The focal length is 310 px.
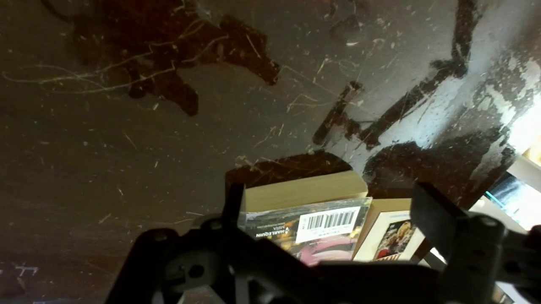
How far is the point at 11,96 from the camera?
15.0 centimetres

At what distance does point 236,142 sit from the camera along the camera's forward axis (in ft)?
0.69

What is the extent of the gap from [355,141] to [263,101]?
92 millimetres

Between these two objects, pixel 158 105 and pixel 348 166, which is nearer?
pixel 158 105

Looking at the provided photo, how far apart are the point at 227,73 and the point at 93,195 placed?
112mm

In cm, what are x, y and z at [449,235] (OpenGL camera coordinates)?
(7.3, -3.4, -12.8)

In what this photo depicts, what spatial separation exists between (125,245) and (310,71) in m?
0.18

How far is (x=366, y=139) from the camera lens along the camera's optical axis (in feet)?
0.84

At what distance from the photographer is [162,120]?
18.4 cm

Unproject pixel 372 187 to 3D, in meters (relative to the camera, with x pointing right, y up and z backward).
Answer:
(0.095, -0.032, -0.295)

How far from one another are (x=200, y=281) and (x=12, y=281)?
0.567 feet

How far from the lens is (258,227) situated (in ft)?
0.67

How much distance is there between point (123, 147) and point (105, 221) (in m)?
0.06

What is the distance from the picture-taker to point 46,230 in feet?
0.64

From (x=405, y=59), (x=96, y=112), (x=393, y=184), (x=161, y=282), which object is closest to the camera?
(x=161, y=282)

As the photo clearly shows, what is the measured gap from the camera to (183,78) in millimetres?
175

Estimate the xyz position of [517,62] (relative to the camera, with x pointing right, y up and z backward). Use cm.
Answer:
(21.8, 8.2, -27.6)

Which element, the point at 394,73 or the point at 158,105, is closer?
the point at 158,105

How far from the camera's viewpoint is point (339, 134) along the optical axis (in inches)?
9.52

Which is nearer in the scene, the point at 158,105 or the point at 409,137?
the point at 158,105

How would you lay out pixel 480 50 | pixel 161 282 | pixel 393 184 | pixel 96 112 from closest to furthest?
pixel 161 282 < pixel 96 112 < pixel 480 50 < pixel 393 184

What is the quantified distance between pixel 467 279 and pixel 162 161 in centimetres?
17.1

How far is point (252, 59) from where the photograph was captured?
0.18m
